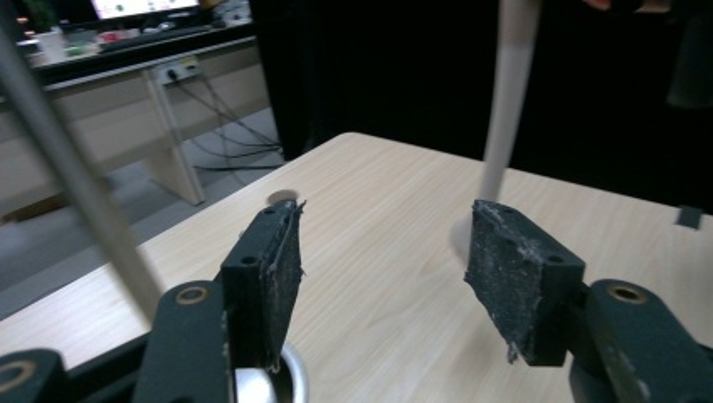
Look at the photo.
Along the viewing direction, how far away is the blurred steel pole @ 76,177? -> 16.7 cm.
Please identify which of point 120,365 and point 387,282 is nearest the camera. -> Point 120,365.
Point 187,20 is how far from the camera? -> 165.0 cm.
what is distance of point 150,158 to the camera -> 175.5 cm.
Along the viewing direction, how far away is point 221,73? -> 157.4 cm.
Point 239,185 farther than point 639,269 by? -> 137.5 cm.
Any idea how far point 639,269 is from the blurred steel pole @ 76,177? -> 47.8 cm.
